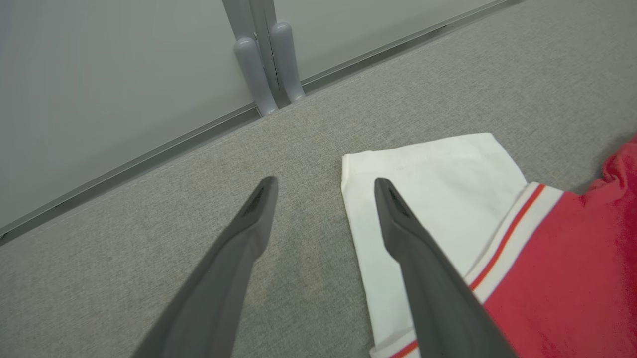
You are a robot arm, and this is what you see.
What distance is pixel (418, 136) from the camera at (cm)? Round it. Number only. 19
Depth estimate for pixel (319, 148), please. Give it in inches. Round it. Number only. 7
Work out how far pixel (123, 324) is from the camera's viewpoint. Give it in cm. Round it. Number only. 14
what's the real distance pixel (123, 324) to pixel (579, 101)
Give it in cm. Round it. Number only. 39
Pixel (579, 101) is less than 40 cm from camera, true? Yes.
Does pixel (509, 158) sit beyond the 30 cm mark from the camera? No.
